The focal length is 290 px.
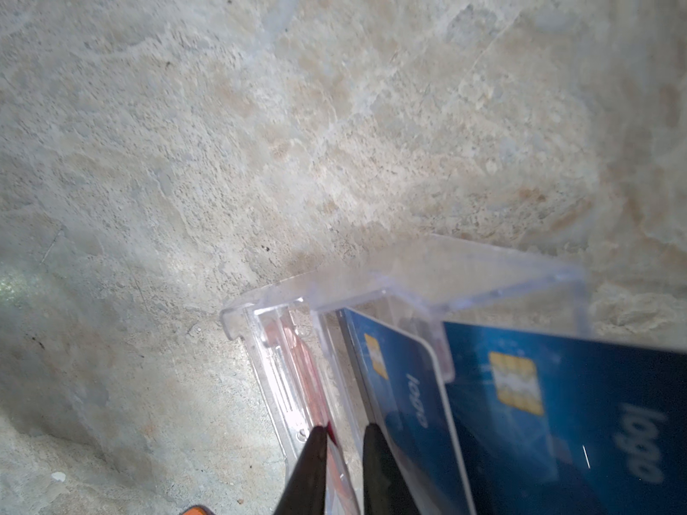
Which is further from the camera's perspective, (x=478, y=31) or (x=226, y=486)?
(x=226, y=486)

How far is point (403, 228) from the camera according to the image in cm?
14.2

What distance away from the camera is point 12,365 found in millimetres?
164

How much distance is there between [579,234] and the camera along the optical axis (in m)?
0.137

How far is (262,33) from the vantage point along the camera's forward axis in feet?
0.445

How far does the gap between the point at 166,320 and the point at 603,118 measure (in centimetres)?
22.9

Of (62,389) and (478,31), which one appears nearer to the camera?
(478,31)

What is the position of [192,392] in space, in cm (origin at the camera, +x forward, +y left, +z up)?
(15.9, 8.6, -7.2)

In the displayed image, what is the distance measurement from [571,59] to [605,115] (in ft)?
0.088

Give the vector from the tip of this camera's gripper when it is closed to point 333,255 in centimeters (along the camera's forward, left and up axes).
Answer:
(5.5, 0.3, 5.7)

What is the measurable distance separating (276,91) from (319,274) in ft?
0.271

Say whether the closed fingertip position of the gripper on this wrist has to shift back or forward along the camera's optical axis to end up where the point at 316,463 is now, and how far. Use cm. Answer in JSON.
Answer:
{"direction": "back", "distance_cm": 2.2}

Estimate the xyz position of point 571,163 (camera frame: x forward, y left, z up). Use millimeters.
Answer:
(134, -102, 39)

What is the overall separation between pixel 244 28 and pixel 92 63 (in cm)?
7.5

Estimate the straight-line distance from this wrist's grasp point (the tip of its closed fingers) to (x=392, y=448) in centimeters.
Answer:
1.8

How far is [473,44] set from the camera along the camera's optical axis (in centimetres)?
13.1

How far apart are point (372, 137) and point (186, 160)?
91mm

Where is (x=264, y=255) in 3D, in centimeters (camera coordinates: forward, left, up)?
(14.8, 4.1, 0.0)

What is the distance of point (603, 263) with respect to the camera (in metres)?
0.138

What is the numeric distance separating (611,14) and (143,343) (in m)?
0.263

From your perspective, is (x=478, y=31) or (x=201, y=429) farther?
(x=201, y=429)

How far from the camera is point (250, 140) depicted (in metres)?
0.141

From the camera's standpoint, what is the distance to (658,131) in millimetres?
131

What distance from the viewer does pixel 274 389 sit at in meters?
0.156

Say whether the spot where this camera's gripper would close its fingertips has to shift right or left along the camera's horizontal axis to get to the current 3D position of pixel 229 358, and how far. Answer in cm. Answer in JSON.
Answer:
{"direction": "left", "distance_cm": 6.1}
